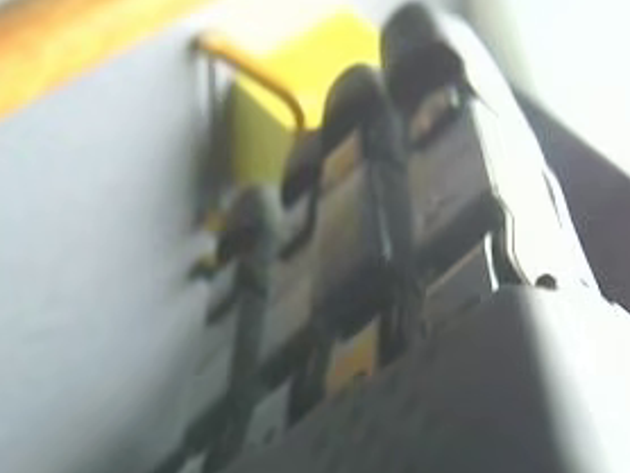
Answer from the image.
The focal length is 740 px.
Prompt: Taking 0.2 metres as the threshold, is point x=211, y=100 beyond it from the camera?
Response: yes

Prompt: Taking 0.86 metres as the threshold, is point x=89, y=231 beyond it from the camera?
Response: no

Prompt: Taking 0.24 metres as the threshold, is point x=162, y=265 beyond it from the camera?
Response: yes

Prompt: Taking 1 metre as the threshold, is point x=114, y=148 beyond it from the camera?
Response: no

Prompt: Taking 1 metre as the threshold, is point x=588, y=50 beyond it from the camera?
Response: no

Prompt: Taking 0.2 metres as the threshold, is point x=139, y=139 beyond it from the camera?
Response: yes

